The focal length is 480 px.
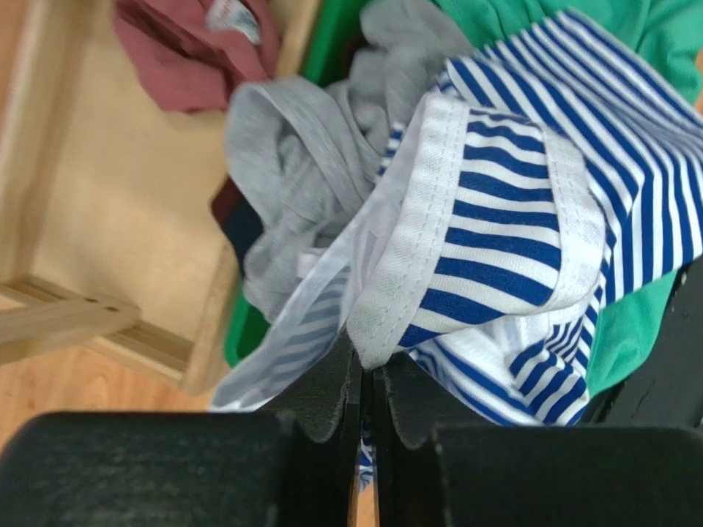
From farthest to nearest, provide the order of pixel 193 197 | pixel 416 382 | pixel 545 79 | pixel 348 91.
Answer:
1. pixel 193 197
2. pixel 348 91
3. pixel 545 79
4. pixel 416 382

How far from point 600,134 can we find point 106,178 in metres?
0.41

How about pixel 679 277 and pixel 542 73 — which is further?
pixel 679 277

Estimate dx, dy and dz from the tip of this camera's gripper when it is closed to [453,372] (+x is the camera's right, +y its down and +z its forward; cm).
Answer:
(2.3, 1.0, -1.8)

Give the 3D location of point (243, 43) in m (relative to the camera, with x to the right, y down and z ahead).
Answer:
(-0.073, -0.150, 0.328)

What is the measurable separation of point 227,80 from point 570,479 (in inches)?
15.38

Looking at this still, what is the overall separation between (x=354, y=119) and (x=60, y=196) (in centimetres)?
32.8

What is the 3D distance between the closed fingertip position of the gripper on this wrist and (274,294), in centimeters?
14.6

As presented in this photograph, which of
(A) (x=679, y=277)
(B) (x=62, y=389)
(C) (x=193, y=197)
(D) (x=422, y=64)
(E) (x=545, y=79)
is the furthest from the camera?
(B) (x=62, y=389)

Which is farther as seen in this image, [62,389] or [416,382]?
[62,389]

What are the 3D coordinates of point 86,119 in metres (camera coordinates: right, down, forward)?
(-0.244, -0.133, 0.448)

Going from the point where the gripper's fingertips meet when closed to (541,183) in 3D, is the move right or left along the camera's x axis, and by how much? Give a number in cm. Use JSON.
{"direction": "right", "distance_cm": 4.3}

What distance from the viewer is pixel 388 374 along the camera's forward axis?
3.74 inches

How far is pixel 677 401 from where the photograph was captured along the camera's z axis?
354 millimetres

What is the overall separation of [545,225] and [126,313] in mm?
407

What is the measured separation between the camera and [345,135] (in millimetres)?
281

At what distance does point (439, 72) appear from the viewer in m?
0.27

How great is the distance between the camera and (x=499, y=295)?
0.355 feet

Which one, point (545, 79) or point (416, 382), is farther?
point (545, 79)

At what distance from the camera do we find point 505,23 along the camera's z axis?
29.3cm

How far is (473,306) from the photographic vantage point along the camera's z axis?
108 millimetres

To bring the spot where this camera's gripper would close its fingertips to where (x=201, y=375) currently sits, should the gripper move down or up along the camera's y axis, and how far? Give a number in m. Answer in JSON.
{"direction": "down", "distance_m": 0.070}

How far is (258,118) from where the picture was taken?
303 millimetres

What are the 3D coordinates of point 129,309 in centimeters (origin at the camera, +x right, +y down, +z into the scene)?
(-20.1, 4.2, 43.9)

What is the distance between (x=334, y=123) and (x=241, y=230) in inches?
4.25

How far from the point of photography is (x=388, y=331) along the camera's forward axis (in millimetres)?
109

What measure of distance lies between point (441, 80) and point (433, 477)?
0.812ft
